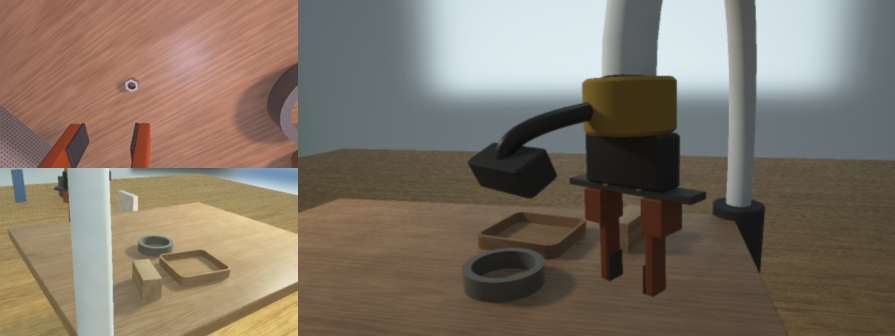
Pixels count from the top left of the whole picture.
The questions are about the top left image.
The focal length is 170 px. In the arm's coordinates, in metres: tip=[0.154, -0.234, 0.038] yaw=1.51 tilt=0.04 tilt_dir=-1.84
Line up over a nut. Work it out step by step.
Nut: pixel (129, 86)
Where the gripper would land: (130, 89)
Error right in the image ≈ 0.000 m
Error up in the image ≈ 0.005 m
Image right, in the arm's axes = (cos(yaw), sin(yaw)) = (cos(1.51), sin(1.51)) = (0.061, 0.998)
Image up, in the arm's axes = (-sin(yaw), cos(yaw)) = (-0.998, 0.061)
Move = error right × image right + error up × image up = 0.000 × (0.061, 0.998) + 0.005 × (-0.998, 0.061) = (-0.005, 0.000) m
Goal = tip + move = (0.154, -0.234) + (-0.005, 0.000) = (0.149, -0.234) m
Distance to move = √((-0.005)² + 0.000²) = 0.005 m
Lined up already (within 0.02 m)? 0.005 < 0.02, so yes
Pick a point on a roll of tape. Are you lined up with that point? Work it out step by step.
Roll of tape: pixel (291, 92)
Where the gripper would land: (130, 89)
Error right in the image ≈ 0.155 m
Error up in the image ≈ 0.012 m
Image right, in the arm's axes = (cos(yaw), sin(yaw)) = (cos(1.51), sin(1.51)) = (0.061, 0.998)
Image up, in the arm's axes = (-sin(yaw), cos(yaw)) = (-0.998, 0.061)
Move = error right × image right + error up × image up = 0.155 × (0.061, 0.998) + 0.012 × (-0.998, 0.061) = (-0.003, 0.155) m
Goal = tip + move = (0.154, -0.234) + (-0.003, 0.155) = (0.151, -0.079) m
Distance to move = √((-0.003)² + 0.155²) = 0.155 m
Lined up (within 0.02 m)? 0.155 ≥ 0.02, so no
